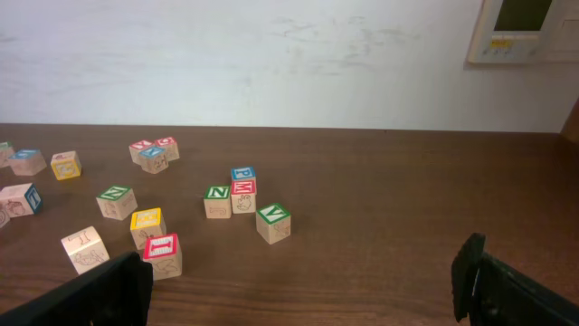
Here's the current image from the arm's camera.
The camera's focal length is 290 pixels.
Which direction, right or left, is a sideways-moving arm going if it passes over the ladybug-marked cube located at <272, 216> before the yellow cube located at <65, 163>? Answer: left
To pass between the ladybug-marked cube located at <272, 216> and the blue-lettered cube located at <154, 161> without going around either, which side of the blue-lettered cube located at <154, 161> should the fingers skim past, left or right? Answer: right
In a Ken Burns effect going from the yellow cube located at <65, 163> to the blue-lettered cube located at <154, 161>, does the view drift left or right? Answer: right
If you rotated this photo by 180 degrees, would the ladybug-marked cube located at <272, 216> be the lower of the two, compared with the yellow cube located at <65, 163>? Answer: no
